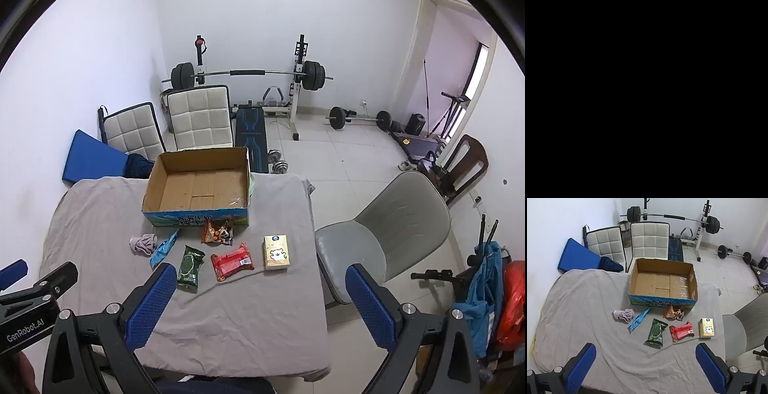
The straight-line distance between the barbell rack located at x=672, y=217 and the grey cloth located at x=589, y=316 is 180 centimetres.
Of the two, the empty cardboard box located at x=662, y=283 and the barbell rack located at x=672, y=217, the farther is the barbell rack.
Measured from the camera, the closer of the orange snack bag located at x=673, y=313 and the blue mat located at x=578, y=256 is the orange snack bag.
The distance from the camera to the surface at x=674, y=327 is 54 centimetres.
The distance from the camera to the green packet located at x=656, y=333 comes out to 52 centimetres.
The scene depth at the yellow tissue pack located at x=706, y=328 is 52 centimetres.
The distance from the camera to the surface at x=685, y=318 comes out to 59 centimetres.
